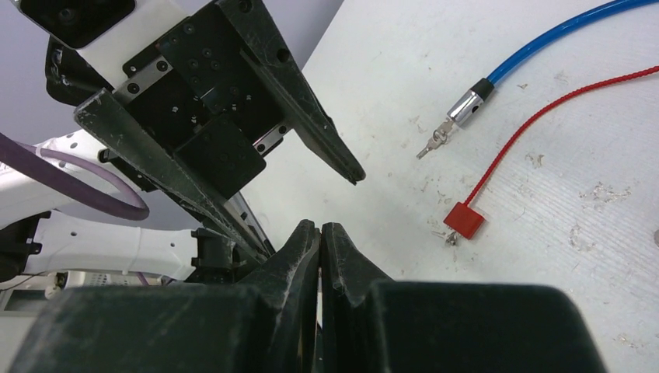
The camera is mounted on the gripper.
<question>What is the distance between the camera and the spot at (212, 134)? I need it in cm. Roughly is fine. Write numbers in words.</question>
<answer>twenty centimetres</answer>
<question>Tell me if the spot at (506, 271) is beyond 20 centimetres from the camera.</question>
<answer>yep</answer>
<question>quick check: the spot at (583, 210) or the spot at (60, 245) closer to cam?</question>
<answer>the spot at (583, 210)</answer>
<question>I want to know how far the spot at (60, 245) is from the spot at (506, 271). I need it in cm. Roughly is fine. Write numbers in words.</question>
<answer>fifty-one centimetres</answer>
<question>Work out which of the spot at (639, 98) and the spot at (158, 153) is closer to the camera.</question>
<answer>the spot at (158, 153)</answer>
